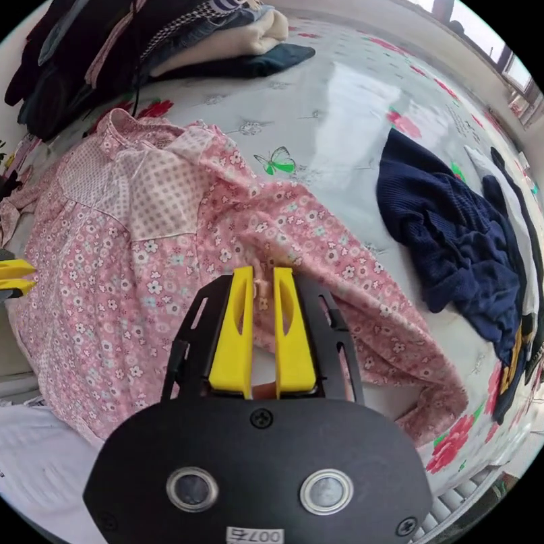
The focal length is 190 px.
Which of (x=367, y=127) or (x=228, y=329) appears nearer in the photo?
(x=228, y=329)

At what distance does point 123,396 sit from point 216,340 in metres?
0.20

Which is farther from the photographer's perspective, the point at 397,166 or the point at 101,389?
the point at 397,166

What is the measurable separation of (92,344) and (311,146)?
37.5cm

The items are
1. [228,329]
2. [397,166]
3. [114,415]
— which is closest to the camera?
[228,329]

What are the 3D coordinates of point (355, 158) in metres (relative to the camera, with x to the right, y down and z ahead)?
(0.115, -0.149, 0.214)

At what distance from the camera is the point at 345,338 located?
0.242 feet

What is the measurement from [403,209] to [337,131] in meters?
0.15

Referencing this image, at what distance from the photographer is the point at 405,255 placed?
0.19m

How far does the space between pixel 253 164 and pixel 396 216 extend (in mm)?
179

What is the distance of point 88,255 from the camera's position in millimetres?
165

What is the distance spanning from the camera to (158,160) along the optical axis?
15.1 cm

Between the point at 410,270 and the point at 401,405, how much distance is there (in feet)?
0.52

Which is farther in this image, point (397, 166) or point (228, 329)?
point (397, 166)

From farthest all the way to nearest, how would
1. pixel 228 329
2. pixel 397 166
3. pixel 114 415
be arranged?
pixel 397 166, pixel 114 415, pixel 228 329

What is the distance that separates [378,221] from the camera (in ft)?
0.65

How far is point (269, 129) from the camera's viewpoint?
0.720ft

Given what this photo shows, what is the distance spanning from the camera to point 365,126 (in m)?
0.23

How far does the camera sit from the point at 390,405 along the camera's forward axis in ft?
0.53

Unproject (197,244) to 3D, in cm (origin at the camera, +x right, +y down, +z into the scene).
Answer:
(-7.2, -2.7, 17.3)

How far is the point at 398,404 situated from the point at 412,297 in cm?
12.6

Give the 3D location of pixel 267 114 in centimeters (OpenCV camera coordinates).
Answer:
(-0.1, -23.6, 22.6)

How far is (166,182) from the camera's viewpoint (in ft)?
0.51
